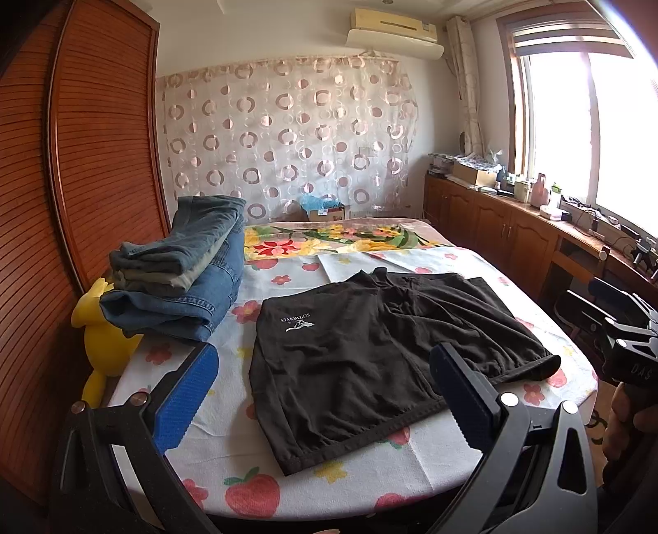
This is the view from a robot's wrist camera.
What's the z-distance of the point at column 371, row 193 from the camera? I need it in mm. I'd say 2236 millimeters.
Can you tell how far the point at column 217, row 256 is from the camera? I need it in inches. 13.9 inches.
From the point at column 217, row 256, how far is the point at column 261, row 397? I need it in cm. Best guess: 21.4 centimeters.
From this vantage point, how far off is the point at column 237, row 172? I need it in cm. Maybe 196.4 centimeters.
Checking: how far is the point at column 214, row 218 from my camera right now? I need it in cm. Roughly 37.6 centimeters.
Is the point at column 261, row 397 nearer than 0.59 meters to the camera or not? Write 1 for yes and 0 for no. 1
